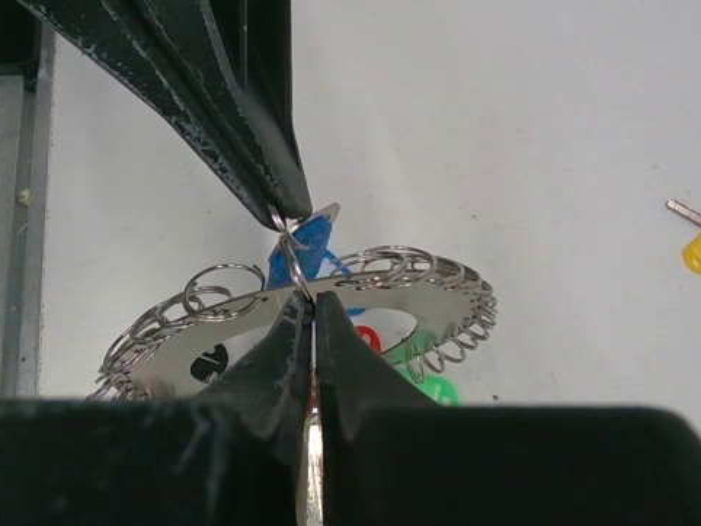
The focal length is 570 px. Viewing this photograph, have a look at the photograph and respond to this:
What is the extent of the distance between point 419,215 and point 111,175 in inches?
7.40

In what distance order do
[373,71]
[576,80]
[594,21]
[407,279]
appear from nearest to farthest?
[407,279] → [373,71] → [576,80] → [594,21]

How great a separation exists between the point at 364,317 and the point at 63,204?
0.18 metres

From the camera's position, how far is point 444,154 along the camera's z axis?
1.223 feet

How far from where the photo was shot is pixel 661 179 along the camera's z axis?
39.2cm

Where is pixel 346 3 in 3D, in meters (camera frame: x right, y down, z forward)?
(-0.003, -0.197, 0.419)

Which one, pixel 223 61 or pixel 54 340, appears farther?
pixel 54 340

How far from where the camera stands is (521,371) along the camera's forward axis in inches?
12.53

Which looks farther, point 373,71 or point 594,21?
point 594,21

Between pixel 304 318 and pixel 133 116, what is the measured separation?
0.28m

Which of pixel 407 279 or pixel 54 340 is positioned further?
pixel 54 340

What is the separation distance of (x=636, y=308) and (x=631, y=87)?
0.18 meters

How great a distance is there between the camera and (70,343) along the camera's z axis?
286 mm

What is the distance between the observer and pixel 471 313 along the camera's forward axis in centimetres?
19.2

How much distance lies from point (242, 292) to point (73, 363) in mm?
93

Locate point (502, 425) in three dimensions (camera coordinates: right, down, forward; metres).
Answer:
(0.009, 0.010, 0.034)

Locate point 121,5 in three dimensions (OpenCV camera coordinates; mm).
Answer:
(-50, -57, 118)

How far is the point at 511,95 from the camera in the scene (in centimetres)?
40.5

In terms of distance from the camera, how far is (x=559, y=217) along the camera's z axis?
366mm

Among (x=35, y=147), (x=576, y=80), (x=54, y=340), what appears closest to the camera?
(x=54, y=340)

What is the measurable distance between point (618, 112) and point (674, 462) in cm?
43.5

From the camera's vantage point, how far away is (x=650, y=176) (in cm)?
39.1

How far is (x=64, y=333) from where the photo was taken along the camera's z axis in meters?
0.29
